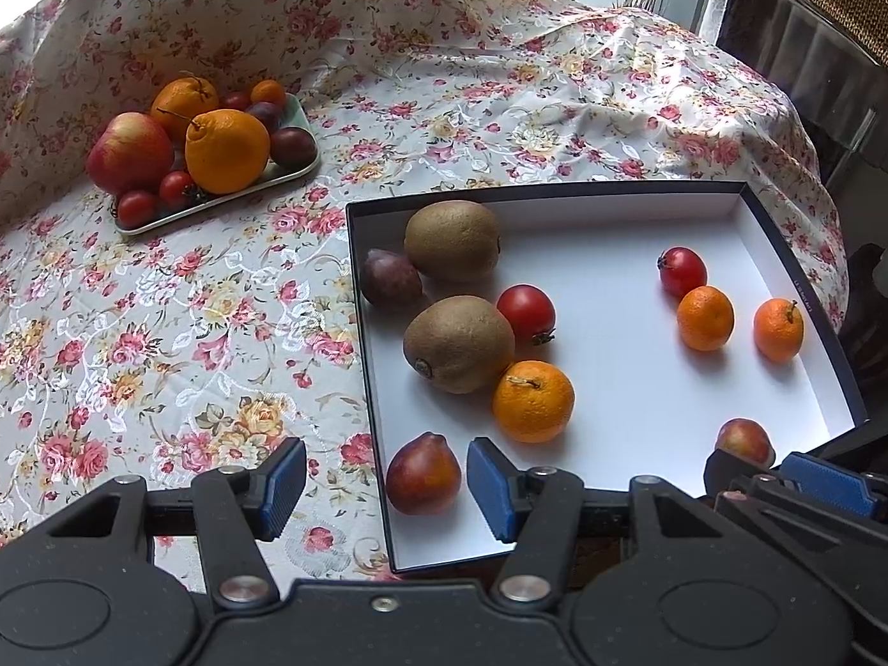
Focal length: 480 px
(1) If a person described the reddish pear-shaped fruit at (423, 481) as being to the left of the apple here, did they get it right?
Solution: No
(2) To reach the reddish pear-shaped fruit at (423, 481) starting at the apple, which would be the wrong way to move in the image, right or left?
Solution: Left
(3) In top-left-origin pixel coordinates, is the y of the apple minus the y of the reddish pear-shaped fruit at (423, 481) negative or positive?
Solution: Negative
